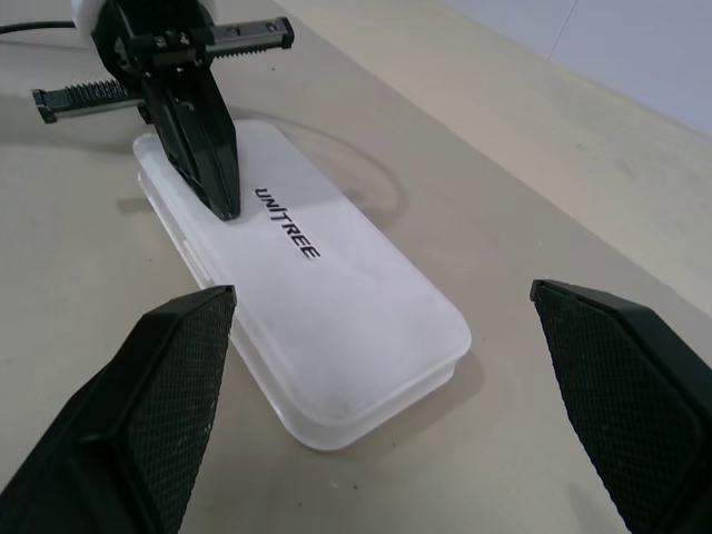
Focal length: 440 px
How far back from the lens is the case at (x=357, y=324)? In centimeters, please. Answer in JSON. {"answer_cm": 17.6}
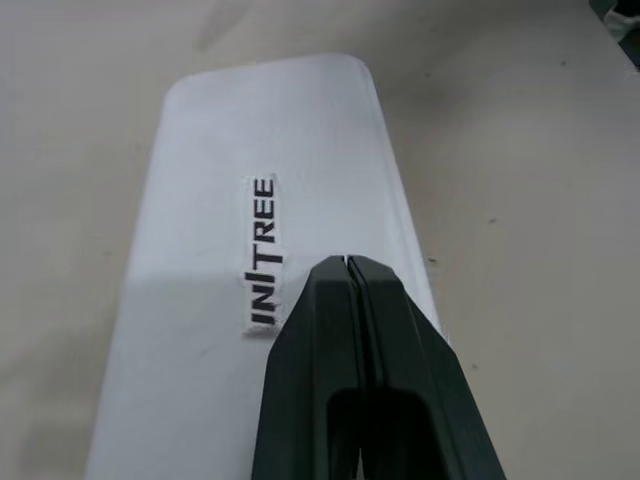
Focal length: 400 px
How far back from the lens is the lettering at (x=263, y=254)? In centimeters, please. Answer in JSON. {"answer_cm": 10.5}
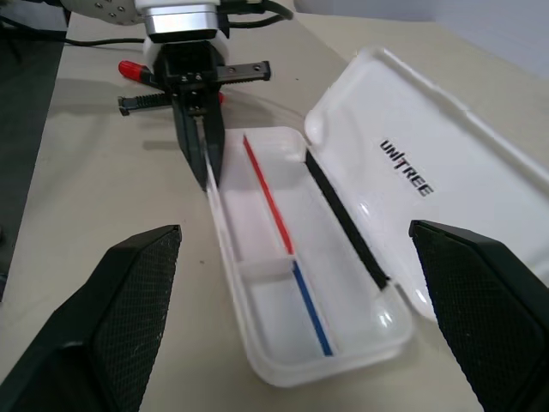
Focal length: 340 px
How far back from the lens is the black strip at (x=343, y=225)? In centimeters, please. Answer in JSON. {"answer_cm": 24.0}
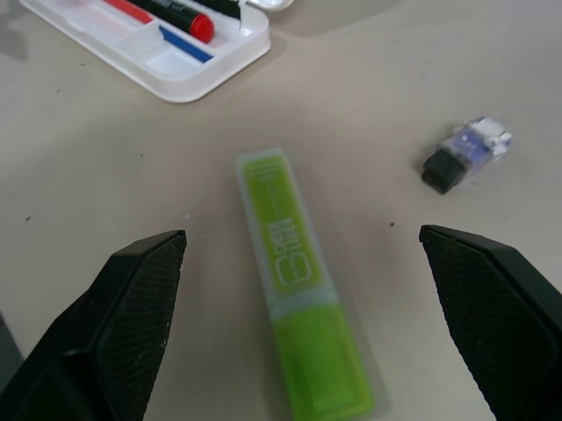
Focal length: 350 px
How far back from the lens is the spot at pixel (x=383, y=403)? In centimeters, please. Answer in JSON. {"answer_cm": 11.2}
